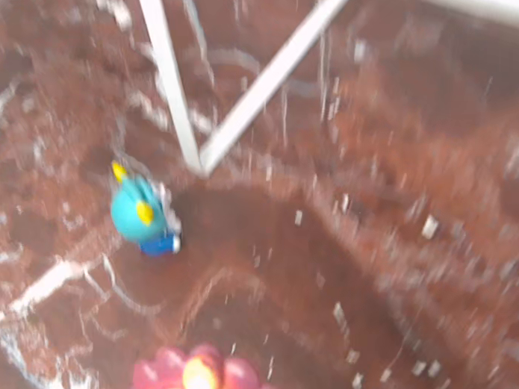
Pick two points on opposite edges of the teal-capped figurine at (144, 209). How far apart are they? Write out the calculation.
Physical size ≈ 2.8 cm
Edges: (110, 209), (170, 209)
Size in pixels = 170 - 110 = 60 px
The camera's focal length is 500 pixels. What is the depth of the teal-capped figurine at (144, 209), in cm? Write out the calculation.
Depth = focal length * physical size / size in pixels = 500 * 2.8 / 60 = 23.3 cm
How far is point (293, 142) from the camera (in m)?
0.30
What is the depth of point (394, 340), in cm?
22.4
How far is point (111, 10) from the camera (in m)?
0.40
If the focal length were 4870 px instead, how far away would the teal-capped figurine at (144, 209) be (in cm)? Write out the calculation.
Depth = focal length * physical size / size in pixels = 4870 * 2.8 / 60 = 227.3 cm
